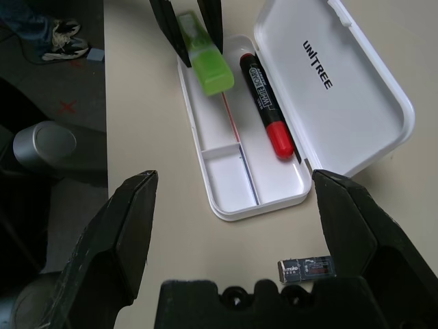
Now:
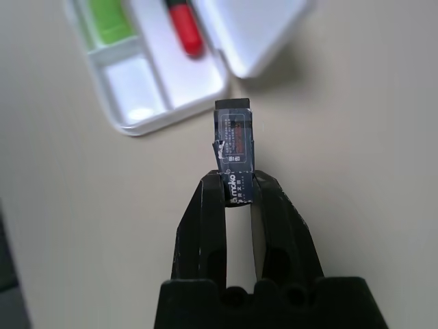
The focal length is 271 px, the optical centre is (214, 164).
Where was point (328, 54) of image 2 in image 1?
[400, 170]
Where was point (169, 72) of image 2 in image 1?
[261, 172]
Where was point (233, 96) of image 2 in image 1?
[314, 197]
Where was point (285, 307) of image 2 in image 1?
on the gripper
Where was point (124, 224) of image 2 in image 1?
hidden
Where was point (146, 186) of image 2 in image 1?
[233, 268]
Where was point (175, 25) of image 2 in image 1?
[270, 137]
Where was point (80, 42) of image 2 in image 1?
[193, 142]
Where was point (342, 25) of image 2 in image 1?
[411, 147]
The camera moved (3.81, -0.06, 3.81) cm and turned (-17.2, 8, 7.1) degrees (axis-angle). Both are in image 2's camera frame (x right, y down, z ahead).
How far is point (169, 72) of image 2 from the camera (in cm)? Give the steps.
In image 1: (261, 172)
Lens distortion: small
With the camera's turn undone = (261, 172) rotated by (17.2, -8, -7.1) degrees = (219, 86)
Shift in x = 219 − 169 = 50 px
Pixels from centre = 219 − 214 = 5 px
Depth = (focal length × move right − pixels from centre × move ahead) / shift = (271 × 3.81 − 5 × 3.81) / 50 = (1032.51 − 19.05) / 50 = 1013.46 / 50 = 20.3 cm
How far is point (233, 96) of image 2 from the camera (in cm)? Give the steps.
In image 1: (314, 197)
Lens distortion: small
With the camera's turn undone = (314, 197) rotated by (17.2, -8, -7.1) degrees = (272, 105)
Shift in x = 272 − 233 = 39 px
Pixels from centre = 272 − 214 = 58 px
Depth = (focal length × move right − pixels from centre × move ahead) / shift = (271 × 3.81 − 58 × 3.81) / 39 = (1032.51 − 220.98) / 39 = 811.53 / 39 = 20.8 cm
